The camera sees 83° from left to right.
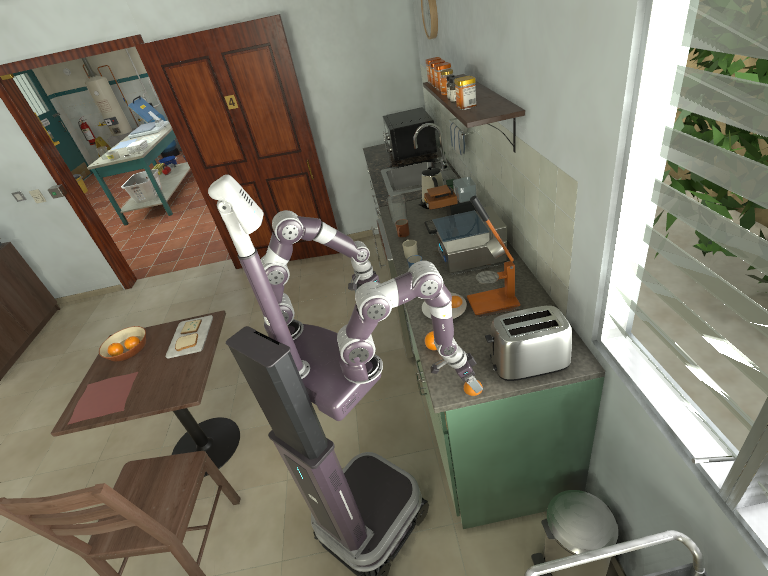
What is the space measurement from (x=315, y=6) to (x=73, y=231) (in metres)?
3.027

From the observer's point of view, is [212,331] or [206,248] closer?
[212,331]

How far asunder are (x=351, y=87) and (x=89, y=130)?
7.205m

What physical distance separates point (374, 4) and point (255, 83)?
111.9 centimetres

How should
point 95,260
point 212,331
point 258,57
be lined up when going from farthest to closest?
point 95,260 > point 258,57 > point 212,331

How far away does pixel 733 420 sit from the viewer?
224.9 cm

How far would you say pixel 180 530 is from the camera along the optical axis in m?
1.847

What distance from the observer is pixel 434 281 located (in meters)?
1.212

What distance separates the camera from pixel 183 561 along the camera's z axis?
1.839 meters

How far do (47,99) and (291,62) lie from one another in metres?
7.161

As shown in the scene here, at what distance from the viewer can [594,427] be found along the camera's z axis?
1.714 metres

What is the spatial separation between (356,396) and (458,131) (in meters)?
1.857

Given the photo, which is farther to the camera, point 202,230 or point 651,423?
point 202,230

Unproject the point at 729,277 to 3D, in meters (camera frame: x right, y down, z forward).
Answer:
(2.466, -0.075, 3.102)

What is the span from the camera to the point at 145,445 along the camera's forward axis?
2.807 metres

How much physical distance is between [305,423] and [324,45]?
322.9cm

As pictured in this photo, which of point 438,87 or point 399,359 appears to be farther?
point 399,359

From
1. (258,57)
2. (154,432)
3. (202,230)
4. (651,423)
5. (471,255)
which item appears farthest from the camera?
(202,230)

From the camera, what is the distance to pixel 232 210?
42.40 inches

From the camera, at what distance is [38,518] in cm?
156.6

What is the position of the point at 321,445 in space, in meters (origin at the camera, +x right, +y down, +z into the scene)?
(-0.209, 0.528, 1.457)

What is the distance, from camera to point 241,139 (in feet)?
12.095

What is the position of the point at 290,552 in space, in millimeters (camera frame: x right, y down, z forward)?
(-453, 1283, 2108)
